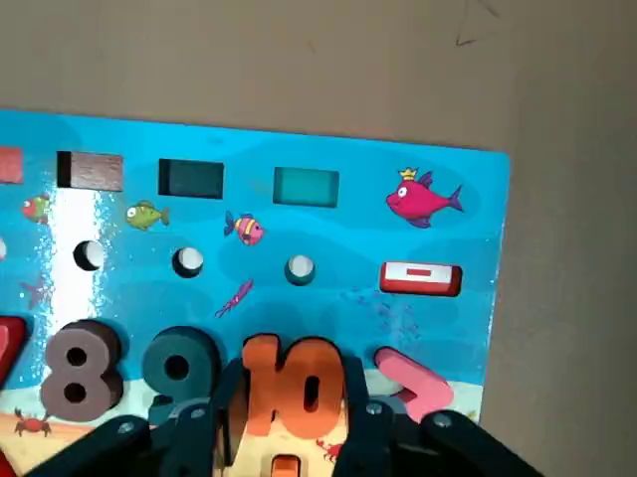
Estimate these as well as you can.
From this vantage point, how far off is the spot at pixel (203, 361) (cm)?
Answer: 15.1 cm
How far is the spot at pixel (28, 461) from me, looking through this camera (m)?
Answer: 0.162 m
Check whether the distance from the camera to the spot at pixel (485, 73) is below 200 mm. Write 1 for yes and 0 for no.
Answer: 1
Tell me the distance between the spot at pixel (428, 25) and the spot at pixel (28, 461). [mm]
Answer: 244 mm
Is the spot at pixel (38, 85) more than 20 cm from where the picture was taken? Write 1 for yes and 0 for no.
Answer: 0
